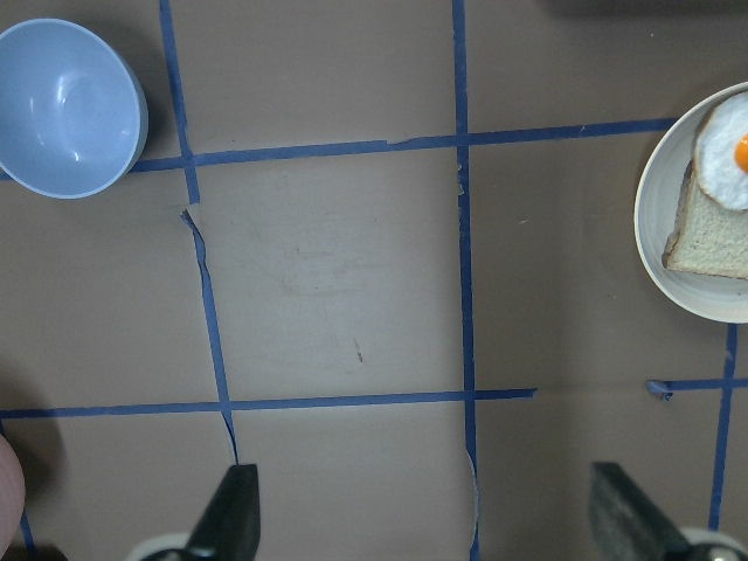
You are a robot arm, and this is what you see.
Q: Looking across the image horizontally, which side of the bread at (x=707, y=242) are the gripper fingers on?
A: left
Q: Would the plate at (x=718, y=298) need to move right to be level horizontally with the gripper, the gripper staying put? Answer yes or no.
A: no
